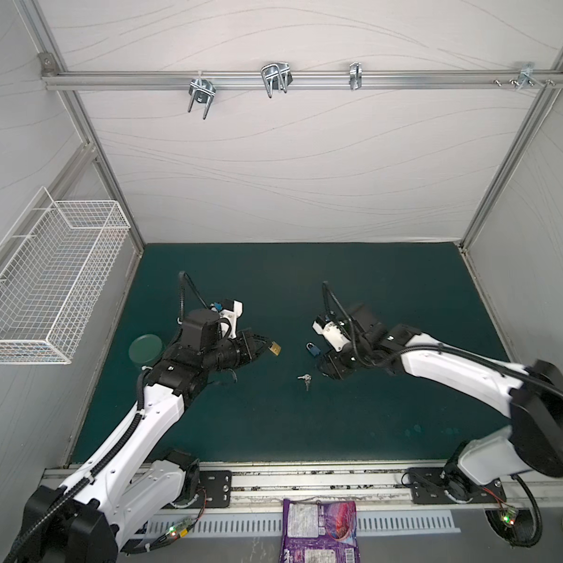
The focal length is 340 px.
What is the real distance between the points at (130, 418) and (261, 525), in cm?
41.7
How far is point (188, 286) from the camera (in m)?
0.717
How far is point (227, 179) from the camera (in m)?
1.064
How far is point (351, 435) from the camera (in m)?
0.829
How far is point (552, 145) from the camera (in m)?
0.883
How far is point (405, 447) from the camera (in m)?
0.820
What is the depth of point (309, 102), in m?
0.883
